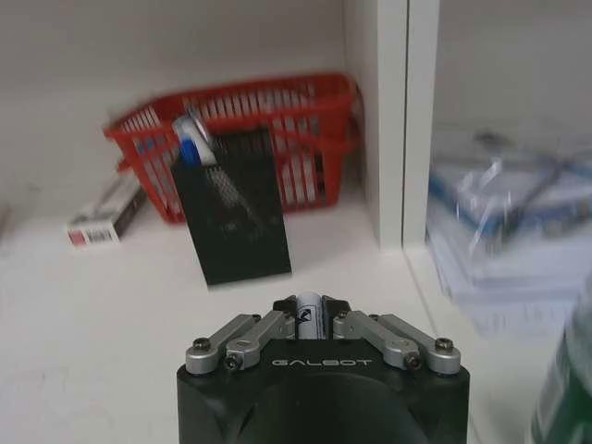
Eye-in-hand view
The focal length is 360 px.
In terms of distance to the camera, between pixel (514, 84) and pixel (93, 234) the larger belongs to pixel (514, 84).
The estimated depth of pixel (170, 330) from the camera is 10.6 inches.
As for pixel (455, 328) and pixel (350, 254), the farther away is pixel (350, 254).
